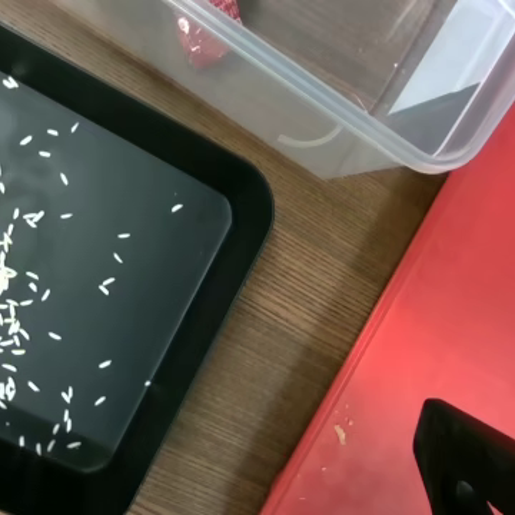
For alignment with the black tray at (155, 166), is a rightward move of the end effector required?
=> no
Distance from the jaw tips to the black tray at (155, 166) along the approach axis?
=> 16.9 centimeters or so.
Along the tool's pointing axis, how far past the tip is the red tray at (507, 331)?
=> 16.1 centimeters in the pointing direction.
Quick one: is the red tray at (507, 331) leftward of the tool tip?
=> no
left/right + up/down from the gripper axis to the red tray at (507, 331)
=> Shift 18.9 centimeters right and 9.0 centimeters down.
